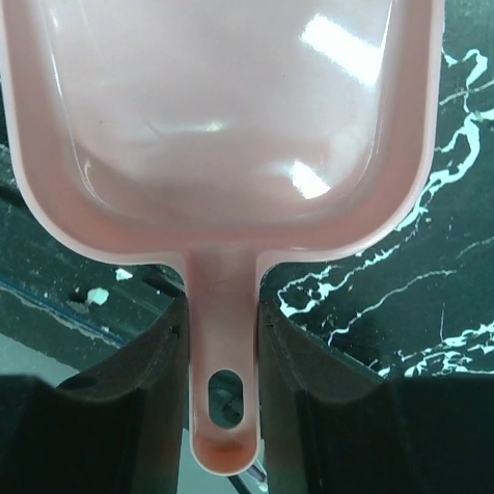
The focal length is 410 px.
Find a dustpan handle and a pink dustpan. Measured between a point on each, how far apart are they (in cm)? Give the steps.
Dustpan handle: pixel (222, 279), depth: about 13.5 cm
Pink dustpan: pixel (218, 140), depth: about 15.1 cm
Offset in the image plane: about 5.1 cm
Depth offset = 15.1 - 13.5 = 1.6 cm
Total distance = sqrt(offset in the image plane^2 + depth offset^2) = sqrt(5.1^2 + 1.6^2) = 5.3 cm
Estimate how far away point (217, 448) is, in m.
0.142
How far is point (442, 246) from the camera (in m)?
0.207
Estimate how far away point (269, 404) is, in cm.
9.4
